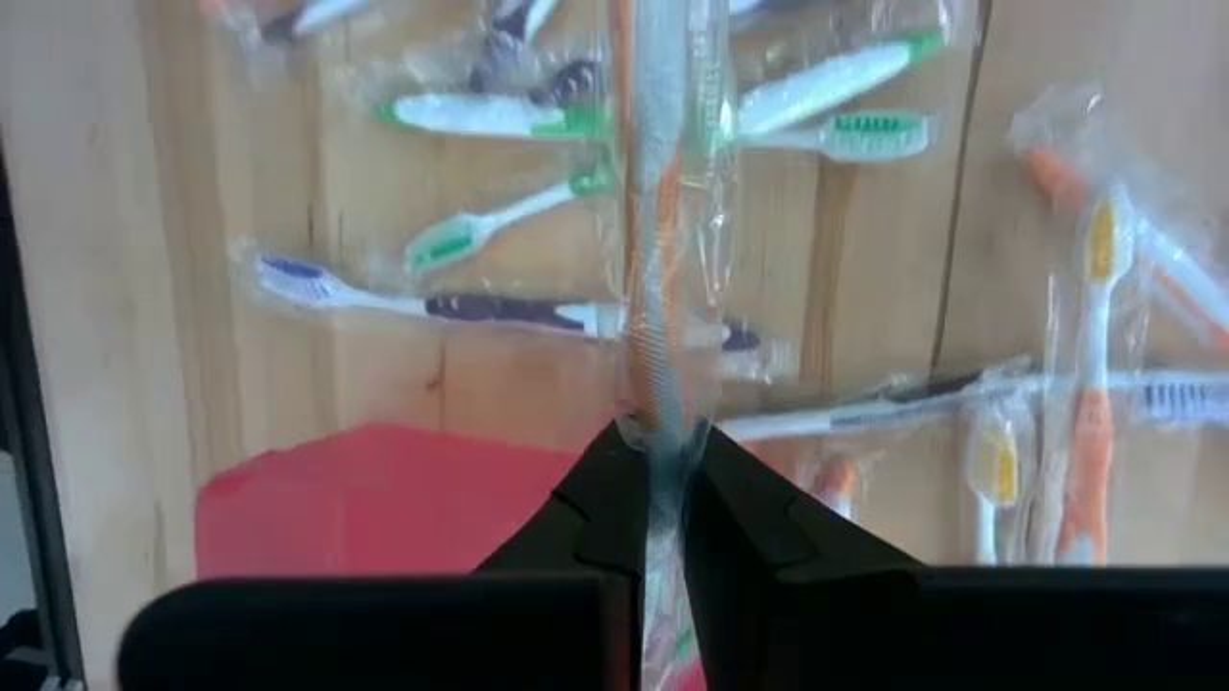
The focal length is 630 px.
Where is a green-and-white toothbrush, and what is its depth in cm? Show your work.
Location: (457, 237)
Edge pixels: (406, 261), (610, 171)
Apparent size = √((610 - 406)² + (261 - 171)²) = 223 px
Real size ≈ 8.1 cm
Depth = focal length × real size / apparent size = 630 × 8.1 / 223 = 22.9 cm
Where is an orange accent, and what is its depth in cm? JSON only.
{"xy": [1085, 498], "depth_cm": 20.6}
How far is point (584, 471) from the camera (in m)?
0.082
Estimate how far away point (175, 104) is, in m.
0.234
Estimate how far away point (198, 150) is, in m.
0.237
